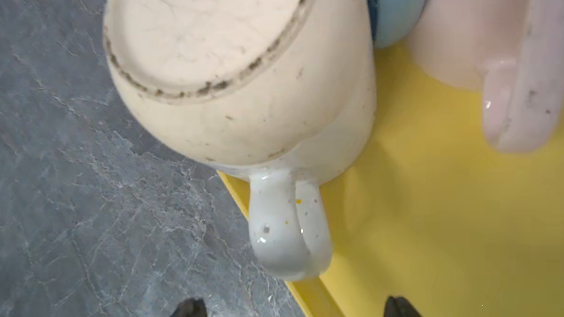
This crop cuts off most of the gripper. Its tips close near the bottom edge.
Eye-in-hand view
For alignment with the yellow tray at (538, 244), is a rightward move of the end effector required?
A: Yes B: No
A
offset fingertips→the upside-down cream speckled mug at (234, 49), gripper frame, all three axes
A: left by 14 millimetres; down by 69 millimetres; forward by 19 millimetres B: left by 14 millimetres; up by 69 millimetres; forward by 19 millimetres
B
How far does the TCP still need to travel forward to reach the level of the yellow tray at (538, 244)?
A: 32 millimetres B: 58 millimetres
A
